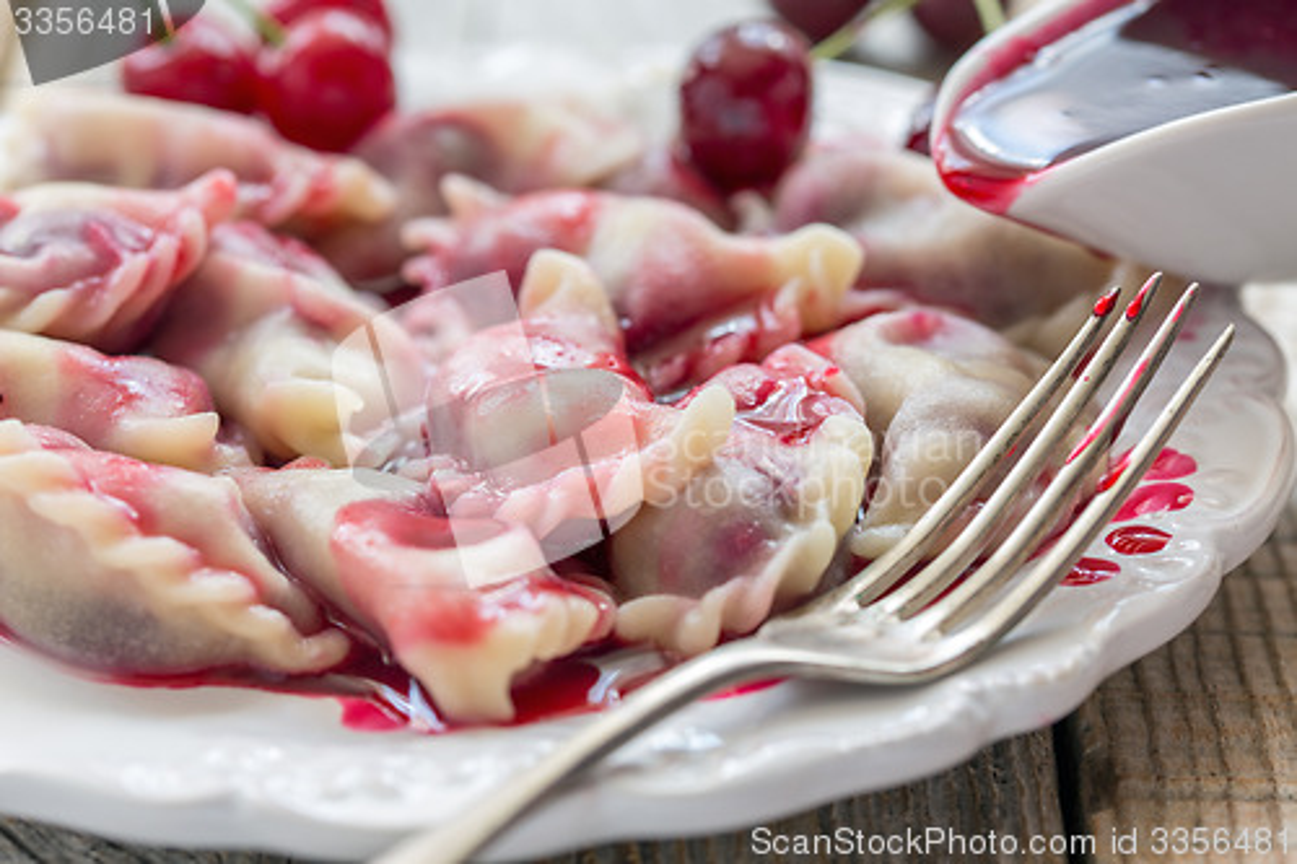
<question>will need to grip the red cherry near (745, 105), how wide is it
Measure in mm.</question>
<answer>19 millimetres</answer>
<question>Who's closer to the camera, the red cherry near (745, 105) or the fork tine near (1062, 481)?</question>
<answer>The fork tine</answer>
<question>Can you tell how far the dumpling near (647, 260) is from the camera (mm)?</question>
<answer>300 millimetres</answer>
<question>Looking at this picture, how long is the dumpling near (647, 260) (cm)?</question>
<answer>5.7 centimetres</answer>
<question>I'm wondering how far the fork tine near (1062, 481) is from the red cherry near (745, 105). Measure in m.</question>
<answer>0.106 metres</answer>
